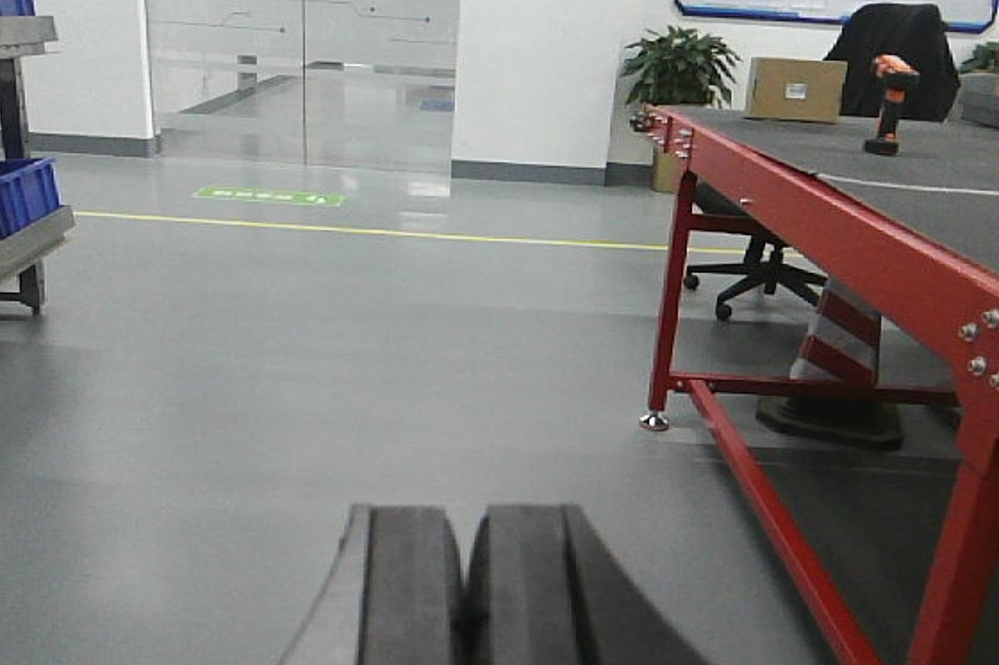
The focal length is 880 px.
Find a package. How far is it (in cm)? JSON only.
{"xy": [792, 90], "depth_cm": 227.0}
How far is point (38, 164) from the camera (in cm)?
247.9
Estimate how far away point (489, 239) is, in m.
4.035
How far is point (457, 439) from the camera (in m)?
2.174
